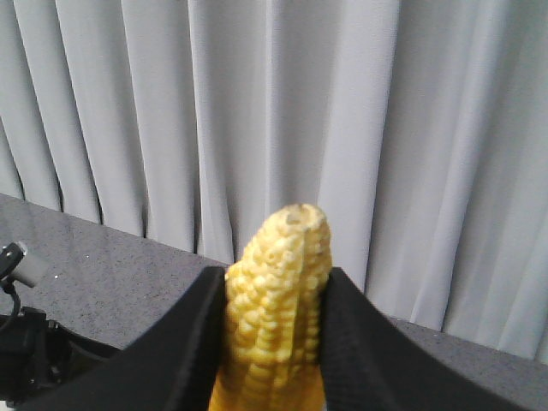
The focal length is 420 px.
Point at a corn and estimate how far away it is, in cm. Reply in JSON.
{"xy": [269, 370], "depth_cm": 8.8}
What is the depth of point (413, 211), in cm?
62.9
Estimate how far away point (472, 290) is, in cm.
64.9
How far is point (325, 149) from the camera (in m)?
0.636
